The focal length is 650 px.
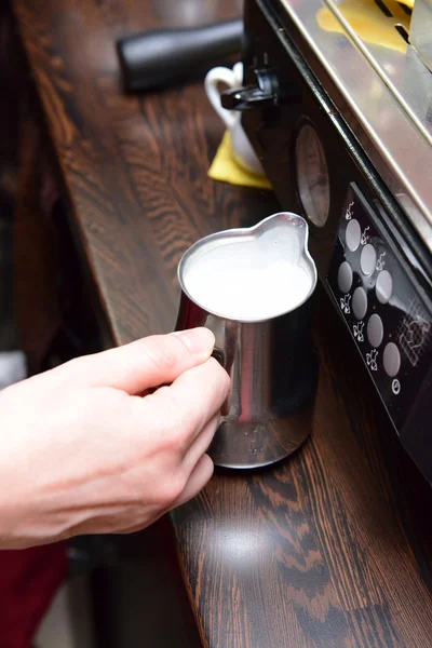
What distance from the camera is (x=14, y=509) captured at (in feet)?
1.35

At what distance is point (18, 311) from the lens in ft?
3.81

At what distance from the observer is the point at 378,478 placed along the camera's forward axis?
0.57 meters

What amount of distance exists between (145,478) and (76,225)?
1.45 feet

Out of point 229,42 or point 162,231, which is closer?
point 162,231

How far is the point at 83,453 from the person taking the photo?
1.35ft

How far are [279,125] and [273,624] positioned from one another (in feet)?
1.46

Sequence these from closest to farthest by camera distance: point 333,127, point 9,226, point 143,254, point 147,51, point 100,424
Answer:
point 100,424 → point 333,127 → point 143,254 → point 147,51 → point 9,226

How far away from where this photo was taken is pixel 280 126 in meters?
0.64

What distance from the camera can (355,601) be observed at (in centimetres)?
49

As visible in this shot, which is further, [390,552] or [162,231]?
[162,231]

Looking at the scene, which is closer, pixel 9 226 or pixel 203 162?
pixel 203 162

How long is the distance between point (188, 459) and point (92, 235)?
0.38 m

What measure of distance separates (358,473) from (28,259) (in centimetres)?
73

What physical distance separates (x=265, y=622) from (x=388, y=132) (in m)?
0.37

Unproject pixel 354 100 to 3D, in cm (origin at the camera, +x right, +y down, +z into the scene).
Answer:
(11, -17, 50)

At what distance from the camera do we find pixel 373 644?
18.6 inches

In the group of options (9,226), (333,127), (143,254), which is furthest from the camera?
(9,226)

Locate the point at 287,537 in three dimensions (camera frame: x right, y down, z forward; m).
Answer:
(0.06, 0.17, 0.53)

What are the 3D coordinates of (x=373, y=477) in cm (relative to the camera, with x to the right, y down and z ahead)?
(14, 13, 57)

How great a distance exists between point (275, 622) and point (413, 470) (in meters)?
0.18

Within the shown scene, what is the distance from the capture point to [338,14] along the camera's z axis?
58 cm

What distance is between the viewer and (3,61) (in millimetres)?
1469
